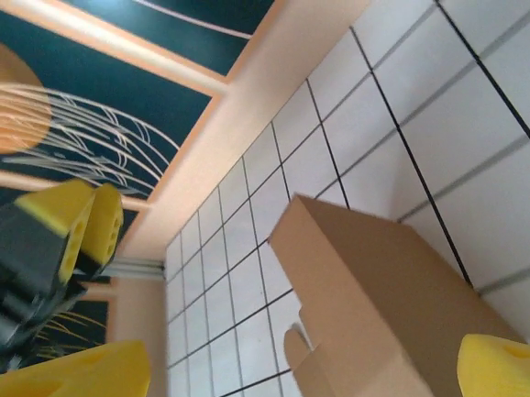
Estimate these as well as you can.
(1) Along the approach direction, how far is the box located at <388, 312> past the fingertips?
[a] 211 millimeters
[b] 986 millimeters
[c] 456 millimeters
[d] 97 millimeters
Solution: d
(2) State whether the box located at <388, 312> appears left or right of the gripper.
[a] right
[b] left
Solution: a
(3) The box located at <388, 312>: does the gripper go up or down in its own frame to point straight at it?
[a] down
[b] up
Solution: a
